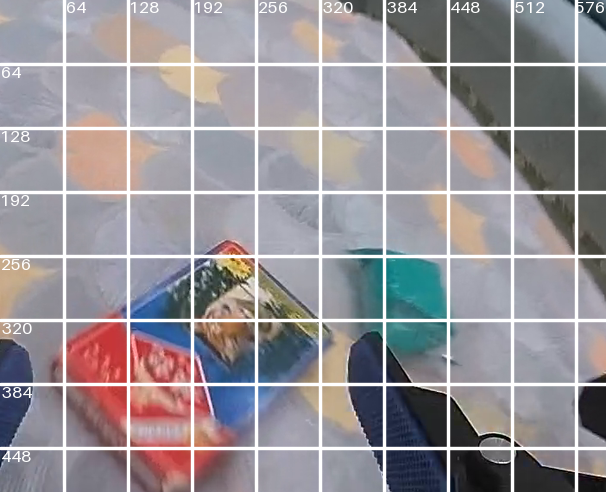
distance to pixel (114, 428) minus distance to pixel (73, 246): -51 mm
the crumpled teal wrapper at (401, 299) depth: 230 mm
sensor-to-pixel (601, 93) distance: 782 mm
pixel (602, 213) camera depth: 810 mm
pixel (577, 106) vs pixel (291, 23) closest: pixel (291, 23)
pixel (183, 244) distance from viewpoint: 227 mm
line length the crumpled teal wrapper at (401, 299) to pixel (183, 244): 98 mm
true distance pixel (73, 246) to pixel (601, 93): 880 mm
